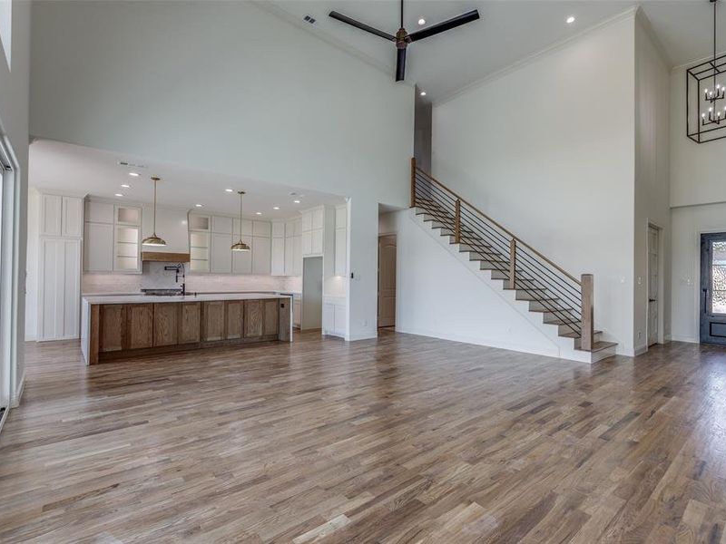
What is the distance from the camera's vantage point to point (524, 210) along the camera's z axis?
769 cm

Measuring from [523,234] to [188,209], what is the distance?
759 cm

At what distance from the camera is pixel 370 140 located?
7.91 metres

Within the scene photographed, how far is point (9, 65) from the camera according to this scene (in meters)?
2.93

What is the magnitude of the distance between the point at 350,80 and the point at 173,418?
662 cm

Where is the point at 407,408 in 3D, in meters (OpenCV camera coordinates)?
(0.42, 1.29, 3.66)

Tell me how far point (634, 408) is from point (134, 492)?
4.18 meters

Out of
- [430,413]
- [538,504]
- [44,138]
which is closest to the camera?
[538,504]

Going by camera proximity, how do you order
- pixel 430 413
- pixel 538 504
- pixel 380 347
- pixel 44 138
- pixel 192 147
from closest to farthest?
pixel 538 504 < pixel 430 413 < pixel 44 138 < pixel 192 147 < pixel 380 347

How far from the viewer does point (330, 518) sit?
2.01 meters

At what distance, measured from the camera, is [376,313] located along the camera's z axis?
8050mm

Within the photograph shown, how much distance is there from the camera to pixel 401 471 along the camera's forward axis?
97.4 inches

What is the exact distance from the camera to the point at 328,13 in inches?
256

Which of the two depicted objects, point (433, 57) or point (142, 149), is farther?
point (433, 57)

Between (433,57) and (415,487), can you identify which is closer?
(415,487)

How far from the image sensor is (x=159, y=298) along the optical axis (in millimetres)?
6427

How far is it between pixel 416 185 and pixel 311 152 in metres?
2.87

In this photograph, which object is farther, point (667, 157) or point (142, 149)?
point (667, 157)

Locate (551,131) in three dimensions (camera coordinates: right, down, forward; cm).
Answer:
(363, -270, 734)

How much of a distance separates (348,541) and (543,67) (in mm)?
8530

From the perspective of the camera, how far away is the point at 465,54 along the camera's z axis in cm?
767

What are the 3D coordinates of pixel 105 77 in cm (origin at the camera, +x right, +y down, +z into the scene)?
(-318, -241, 494)

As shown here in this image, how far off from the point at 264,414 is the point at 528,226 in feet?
20.5
